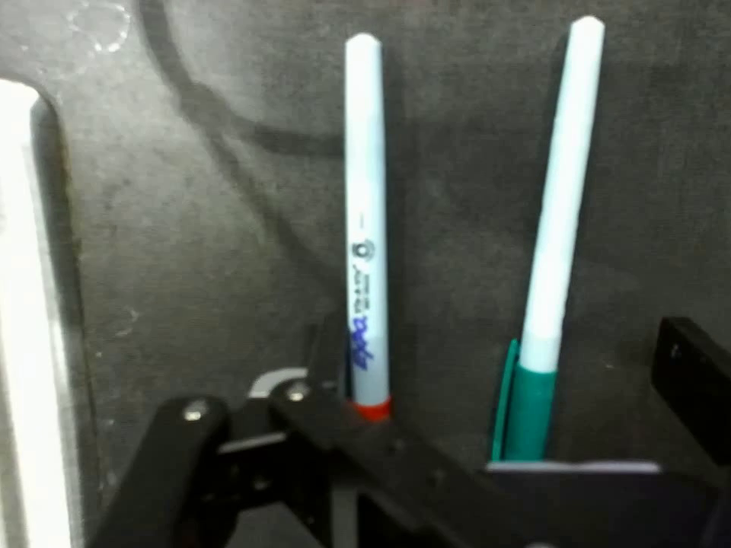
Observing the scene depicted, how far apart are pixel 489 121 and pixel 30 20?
11.7cm

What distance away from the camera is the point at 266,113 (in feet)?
0.481

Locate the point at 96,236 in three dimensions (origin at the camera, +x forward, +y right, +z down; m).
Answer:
(0.157, -0.073, -0.010)

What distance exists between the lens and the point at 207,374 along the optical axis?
167mm

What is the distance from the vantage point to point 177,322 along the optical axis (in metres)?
0.163

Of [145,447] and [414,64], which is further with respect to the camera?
[414,64]

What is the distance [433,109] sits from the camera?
145mm

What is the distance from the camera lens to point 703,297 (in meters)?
0.155

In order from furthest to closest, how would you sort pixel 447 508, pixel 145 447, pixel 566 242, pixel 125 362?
pixel 125 362
pixel 566 242
pixel 145 447
pixel 447 508

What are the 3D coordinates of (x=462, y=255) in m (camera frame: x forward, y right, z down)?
(0.155, 0.027, -0.005)

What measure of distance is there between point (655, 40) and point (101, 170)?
0.484ft

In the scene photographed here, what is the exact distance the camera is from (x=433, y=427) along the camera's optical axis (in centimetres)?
16.8

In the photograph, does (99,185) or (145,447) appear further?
(99,185)

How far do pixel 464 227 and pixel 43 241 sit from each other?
0.114m

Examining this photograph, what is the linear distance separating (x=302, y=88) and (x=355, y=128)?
0.059 ft

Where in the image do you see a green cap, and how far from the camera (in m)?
(533, 410), 0.153 m

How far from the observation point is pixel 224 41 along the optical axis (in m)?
0.142

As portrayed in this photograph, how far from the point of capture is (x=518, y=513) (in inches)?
2.85
